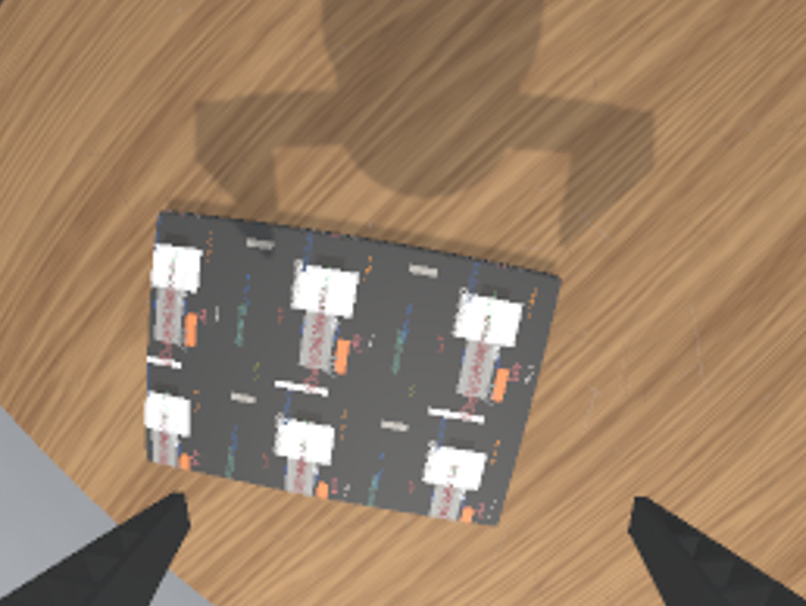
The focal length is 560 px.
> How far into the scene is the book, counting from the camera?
24.7 centimetres from the camera.
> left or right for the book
I'd say left.
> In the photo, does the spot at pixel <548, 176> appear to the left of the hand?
No
